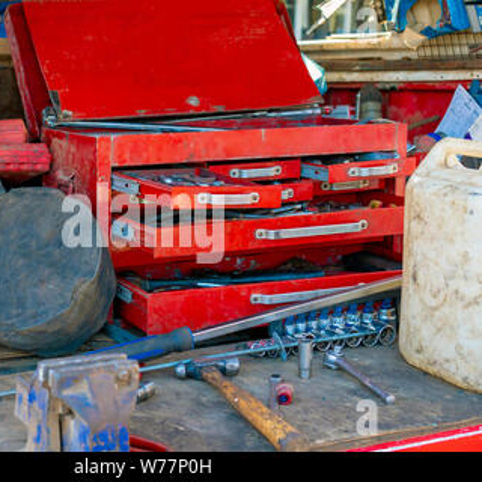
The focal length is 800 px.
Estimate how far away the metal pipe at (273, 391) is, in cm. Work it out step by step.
Opposite edges: (275, 373), (275, 408)
True size: about 9.1 cm
Size in the image = 408 - 373 = 35 px
Distance from the camera = focal length * true size / size in the image = 800 * 9.1 / 35 = 208.0 cm
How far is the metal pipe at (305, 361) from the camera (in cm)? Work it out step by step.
Opposite edges: (306, 337), (304, 379)
True size: about 11.7 cm
Size in the image = sqrt((306 - 304)^2 + (379 - 337)^2) = 42 px
Distance from the camera = focal length * true size / size in the image = 800 * 11.7 / 42 = 222.9 cm
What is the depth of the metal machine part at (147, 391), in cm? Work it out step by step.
Opposite edges: (153, 382), (136, 403)
True size: about 6.9 cm
Size in the image = sqrt((153 - 136)^2 + (403 - 382)^2) = 27 px
Distance from the camera = focal length * true size / size in the image = 800 * 6.9 / 27 = 204.4 cm
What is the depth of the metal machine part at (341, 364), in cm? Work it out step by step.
Opposite edges: (325, 353), (395, 397)
True size: about 23.5 cm
Size in the image = sqrt((395 - 325)^2 + (397 - 353)^2) = 83 px
Distance from the camera = focal length * true size / size in the image = 800 * 23.5 / 83 = 226.5 cm
